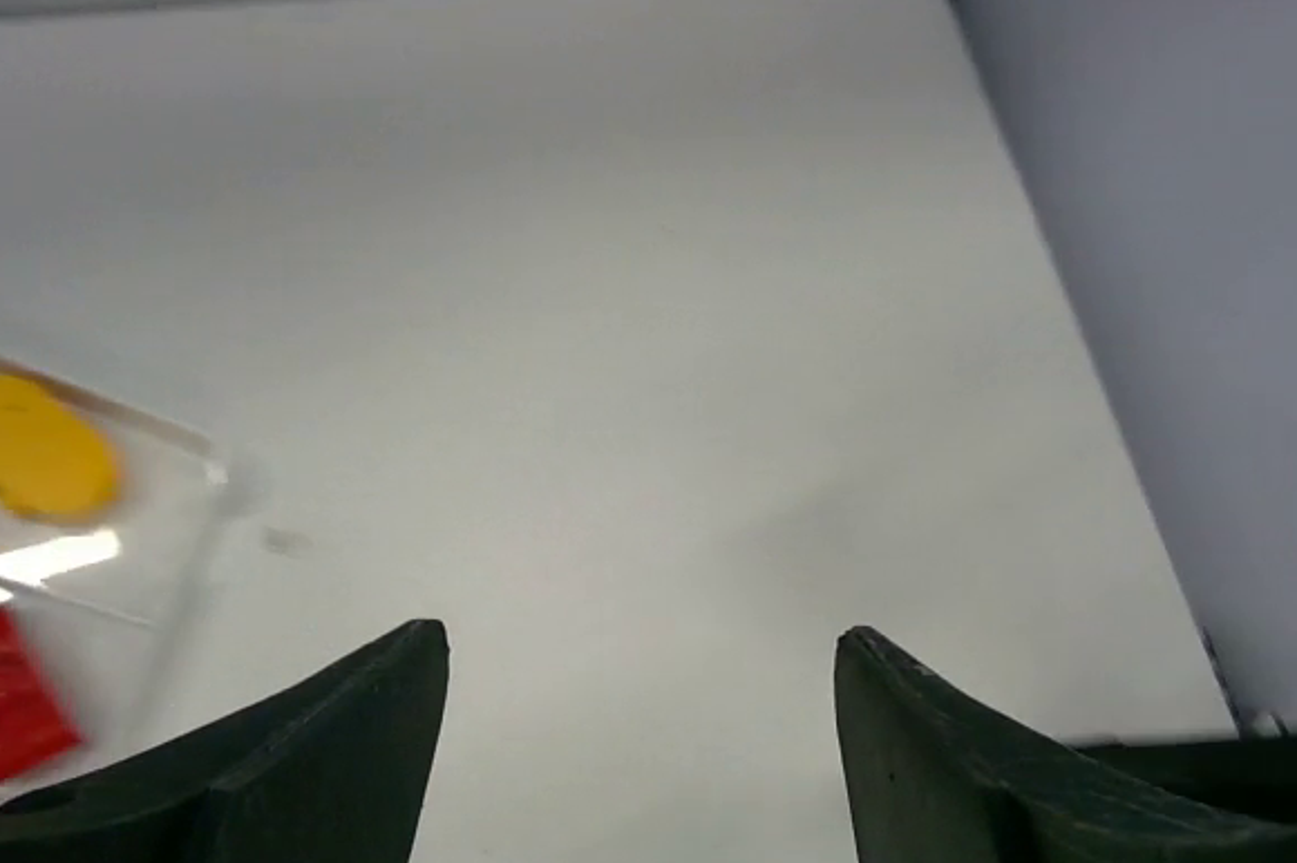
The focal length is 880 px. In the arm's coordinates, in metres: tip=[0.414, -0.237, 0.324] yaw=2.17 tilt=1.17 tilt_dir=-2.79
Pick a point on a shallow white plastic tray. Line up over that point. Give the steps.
Shallow white plastic tray: at (97, 593)
Where the gripper would land: (337, 700)
Error right in the image: about -0.101 m
Error up in the image: about 0.041 m
Image right, in the arm's axes = (cos(yaw), sin(yaw)) = (cos(2.17), sin(2.17)) = (-0.564, 0.826)
Image up, in the arm's axes = (-sin(yaw), cos(yaw)) = (-0.826, -0.564)
Move = error right * image right + error up * image up = -0.101 * (-0.564, 0.826) + 0.041 * (-0.826, -0.564) = (0.023, -0.107) m
Target = tip + move = (0.414, -0.237) + (0.023, -0.107) = (0.437, -0.344) m
Distance to move = sqrt(0.023^2 + (-0.107)^2) = 0.109 m
Already lined up (within 0.02 m)? 0.109 >= 0.02, so no
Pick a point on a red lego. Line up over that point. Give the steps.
Red lego: at (16, 727)
Where the gripper would land: (337, 700)
Error right in the image: about -0.117 m
Error up in the image: about -0.015 m
Image right, in the arm's axes = (cos(yaw), sin(yaw)) = (cos(2.17), sin(2.17)) = (-0.564, 0.826)
Image up, in the arm's axes = (-sin(yaw), cos(yaw)) = (-0.826, -0.564)
Move = error right * image right + error up * image up = -0.117 * (-0.564, 0.826) + (-0.015) * (-0.826, -0.564) = (0.078, -0.088) m
Target = tip + move = (0.414, -0.237) + (0.078, -0.088) = (0.492, -0.325) m
Distance to move = sqrt(0.078^2 + (-0.088)^2) = 0.118 m
Already lined up (within 0.02 m)? 0.118 >= 0.02, so no
